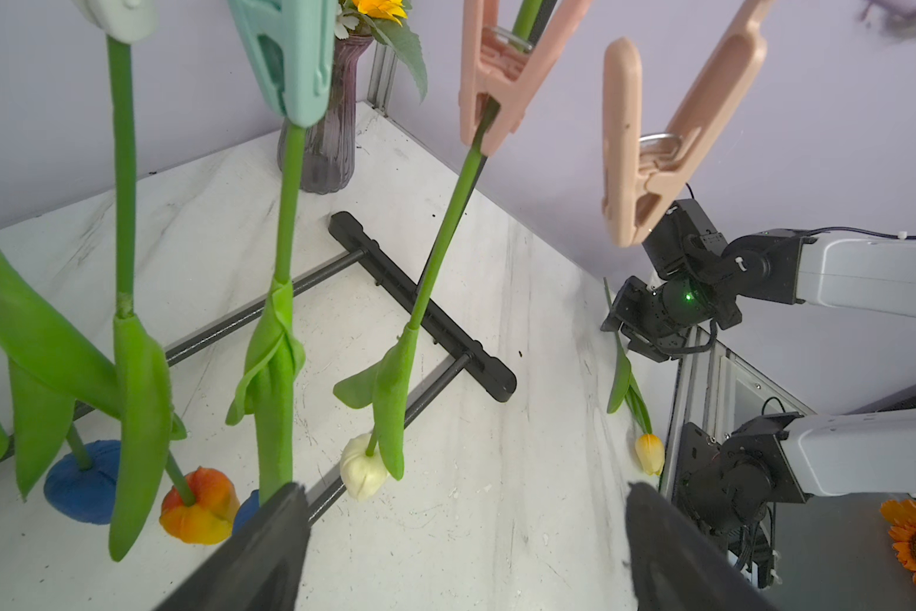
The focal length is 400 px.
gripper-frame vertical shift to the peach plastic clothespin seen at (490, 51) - Up: 9.1 centimetres.
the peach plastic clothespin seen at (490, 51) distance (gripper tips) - 10.5 centimetres.
